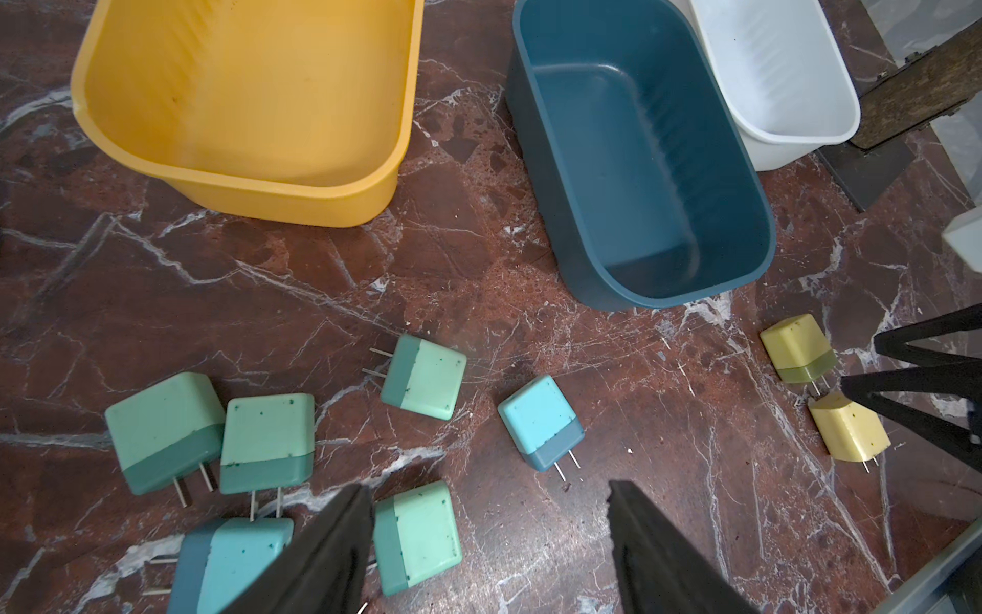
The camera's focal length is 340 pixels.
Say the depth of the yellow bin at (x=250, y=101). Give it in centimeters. The depth is 24.9 centimeters.
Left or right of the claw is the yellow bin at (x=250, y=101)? Looks like left.
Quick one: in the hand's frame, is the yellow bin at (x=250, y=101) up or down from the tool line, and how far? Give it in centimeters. It's 9.9 centimeters up in the gripper's frame.
